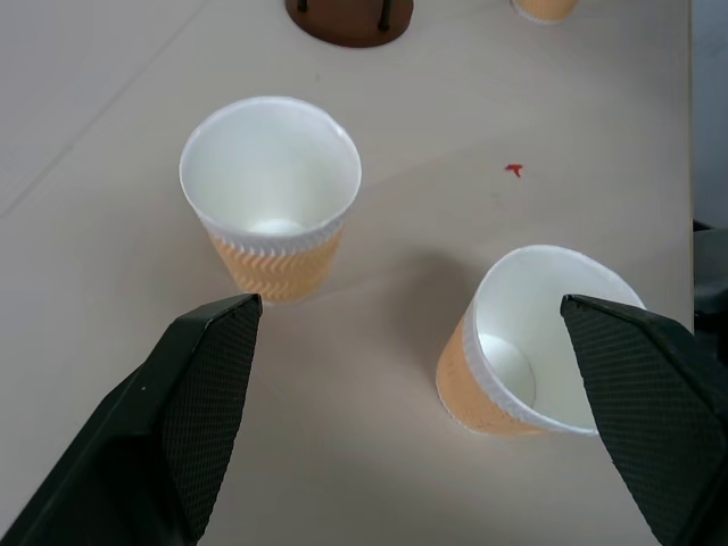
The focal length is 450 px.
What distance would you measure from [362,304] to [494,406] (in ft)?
0.340

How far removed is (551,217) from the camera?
0.300 metres

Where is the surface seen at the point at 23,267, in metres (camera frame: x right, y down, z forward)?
(-0.184, -0.004, 0.239)

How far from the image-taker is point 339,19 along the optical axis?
0.353 meters

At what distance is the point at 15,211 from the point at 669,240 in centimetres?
41.4

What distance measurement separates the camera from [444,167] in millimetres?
307

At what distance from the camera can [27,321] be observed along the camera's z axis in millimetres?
227

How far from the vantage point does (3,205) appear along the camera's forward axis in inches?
9.96

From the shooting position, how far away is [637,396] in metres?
0.076

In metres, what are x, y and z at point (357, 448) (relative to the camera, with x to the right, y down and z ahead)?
(-0.003, 0.087, 0.222)

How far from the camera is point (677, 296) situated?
28.7 cm

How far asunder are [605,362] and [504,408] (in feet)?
0.287

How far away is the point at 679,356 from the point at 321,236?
0.136 meters

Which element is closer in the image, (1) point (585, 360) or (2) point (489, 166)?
(1) point (585, 360)

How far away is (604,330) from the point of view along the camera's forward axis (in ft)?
0.287

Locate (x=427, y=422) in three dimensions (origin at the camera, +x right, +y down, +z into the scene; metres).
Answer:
(0.033, 0.077, 0.232)

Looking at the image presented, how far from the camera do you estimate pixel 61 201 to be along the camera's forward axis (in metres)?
0.258

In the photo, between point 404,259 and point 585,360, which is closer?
point 585,360

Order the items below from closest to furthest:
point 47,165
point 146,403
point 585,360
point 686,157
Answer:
point 146,403 → point 585,360 → point 47,165 → point 686,157

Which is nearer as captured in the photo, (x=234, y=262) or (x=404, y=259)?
(x=234, y=262)

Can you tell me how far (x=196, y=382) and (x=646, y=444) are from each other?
0.242ft

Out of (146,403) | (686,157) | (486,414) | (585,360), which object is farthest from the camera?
(686,157)

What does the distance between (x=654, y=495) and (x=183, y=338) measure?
0.265 feet
